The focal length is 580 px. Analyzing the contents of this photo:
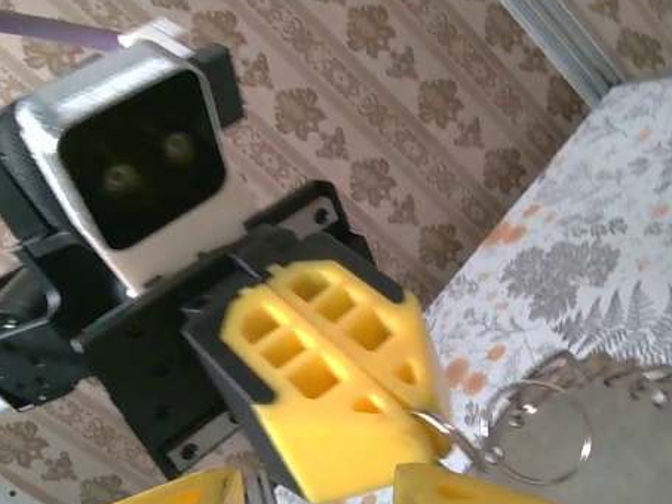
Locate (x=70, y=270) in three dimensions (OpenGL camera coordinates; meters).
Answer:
(-0.120, -0.008, -0.255)

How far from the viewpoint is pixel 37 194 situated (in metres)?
0.22

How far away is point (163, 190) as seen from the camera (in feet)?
0.52

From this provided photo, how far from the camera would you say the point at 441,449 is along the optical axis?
0.416 feet

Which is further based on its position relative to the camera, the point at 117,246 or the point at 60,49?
the point at 60,49

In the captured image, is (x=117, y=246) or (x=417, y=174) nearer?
(x=117, y=246)

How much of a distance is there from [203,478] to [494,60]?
82.4 centimetres

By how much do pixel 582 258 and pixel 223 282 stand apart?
51.8 cm

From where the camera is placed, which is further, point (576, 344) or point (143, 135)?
point (576, 344)

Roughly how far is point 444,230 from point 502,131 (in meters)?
0.16

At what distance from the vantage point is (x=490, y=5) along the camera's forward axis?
0.80 m

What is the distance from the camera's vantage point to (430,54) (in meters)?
0.79

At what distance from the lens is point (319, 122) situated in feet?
2.51

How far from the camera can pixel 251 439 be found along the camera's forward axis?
15.6cm

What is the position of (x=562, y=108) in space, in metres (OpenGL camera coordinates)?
(0.327, 0.206, -0.853)

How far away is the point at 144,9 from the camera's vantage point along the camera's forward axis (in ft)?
2.26

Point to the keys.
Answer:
(604, 449)

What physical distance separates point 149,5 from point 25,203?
0.54 metres
